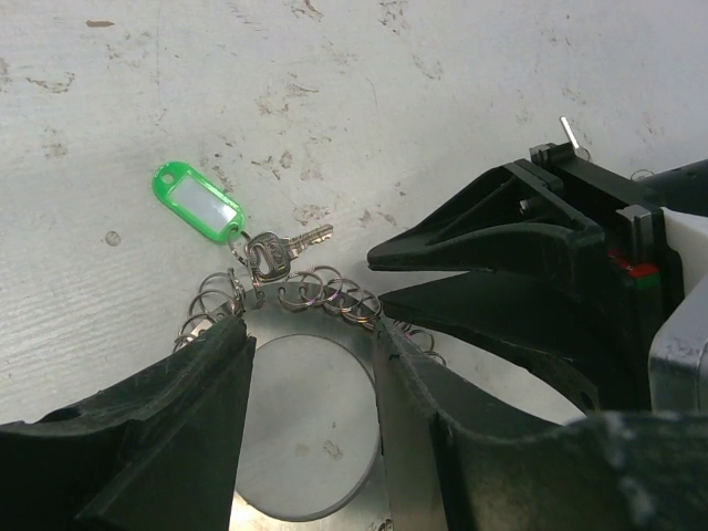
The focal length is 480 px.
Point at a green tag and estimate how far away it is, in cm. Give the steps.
Location: (188, 194)
Endpoints: (158, 170), (233, 230)
Size in the image = sqrt((233 - 158)**2 + (230 - 170)**2) = 96 px
Actual size ~ 4.5 cm
Distance = focal length * actual size / size in the image = 480 * 4.5 / 96 = 22.5 cm
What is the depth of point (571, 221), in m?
0.157
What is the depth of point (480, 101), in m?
0.345
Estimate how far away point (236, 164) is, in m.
0.249
